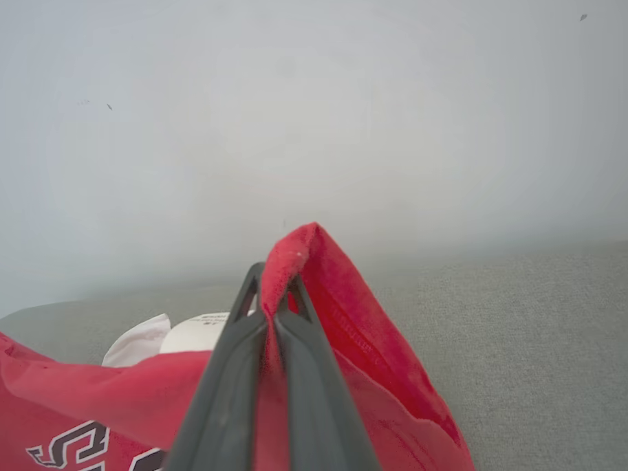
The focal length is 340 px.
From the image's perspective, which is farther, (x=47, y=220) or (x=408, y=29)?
(x=47, y=220)

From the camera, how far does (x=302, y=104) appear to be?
0.435 m

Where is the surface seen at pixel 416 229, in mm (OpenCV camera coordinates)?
(153, -8, 525)

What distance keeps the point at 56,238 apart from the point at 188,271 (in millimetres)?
273

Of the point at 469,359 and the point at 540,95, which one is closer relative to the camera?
the point at 469,359

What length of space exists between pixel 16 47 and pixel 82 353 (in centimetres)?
42.0

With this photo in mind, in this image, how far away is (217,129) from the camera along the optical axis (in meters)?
0.464

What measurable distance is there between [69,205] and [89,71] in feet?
0.833

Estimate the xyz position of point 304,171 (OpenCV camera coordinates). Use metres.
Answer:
(-0.015, -0.090, 0.487)

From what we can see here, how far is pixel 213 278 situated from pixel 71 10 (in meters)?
0.440

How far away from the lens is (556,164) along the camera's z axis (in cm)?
44.7

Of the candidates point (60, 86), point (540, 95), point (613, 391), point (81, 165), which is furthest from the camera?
point (81, 165)

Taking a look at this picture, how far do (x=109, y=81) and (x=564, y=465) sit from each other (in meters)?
0.610

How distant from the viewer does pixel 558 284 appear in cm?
34.8

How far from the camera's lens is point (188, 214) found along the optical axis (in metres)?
0.554

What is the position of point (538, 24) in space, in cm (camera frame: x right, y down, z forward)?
(22.8, -21.4, 36.7)

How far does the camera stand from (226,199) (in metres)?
0.528

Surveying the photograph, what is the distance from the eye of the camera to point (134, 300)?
0.487 m

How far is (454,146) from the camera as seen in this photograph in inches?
17.62

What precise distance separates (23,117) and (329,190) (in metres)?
0.479

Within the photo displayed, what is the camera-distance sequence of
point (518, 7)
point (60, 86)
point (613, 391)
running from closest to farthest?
point (613, 391) → point (518, 7) → point (60, 86)

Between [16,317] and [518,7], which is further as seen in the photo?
[16,317]

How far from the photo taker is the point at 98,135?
485mm
